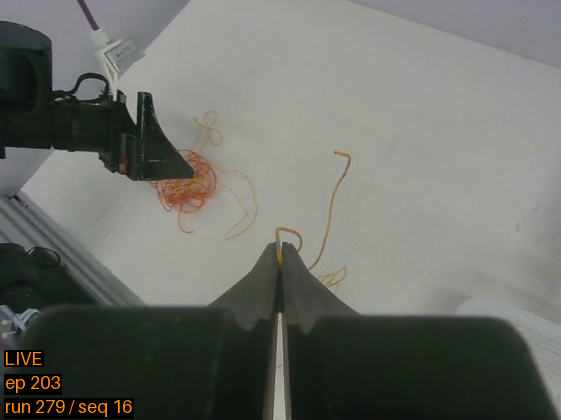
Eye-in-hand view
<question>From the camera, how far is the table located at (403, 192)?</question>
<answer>21.1 inches</answer>
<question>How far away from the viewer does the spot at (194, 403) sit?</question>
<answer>1.1 inches</answer>
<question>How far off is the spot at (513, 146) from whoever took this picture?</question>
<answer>20.8 inches</answer>
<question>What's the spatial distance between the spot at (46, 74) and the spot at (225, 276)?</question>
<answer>13.7 inches</answer>
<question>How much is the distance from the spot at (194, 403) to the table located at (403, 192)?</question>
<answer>21.5 inches</answer>
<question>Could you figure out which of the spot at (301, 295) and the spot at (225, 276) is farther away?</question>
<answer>The spot at (225, 276)</answer>
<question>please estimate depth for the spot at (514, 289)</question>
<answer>18.0 inches</answer>
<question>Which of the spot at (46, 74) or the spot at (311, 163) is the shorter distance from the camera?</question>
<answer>The spot at (46, 74)</answer>
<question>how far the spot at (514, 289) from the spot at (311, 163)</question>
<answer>13.7 inches</answer>
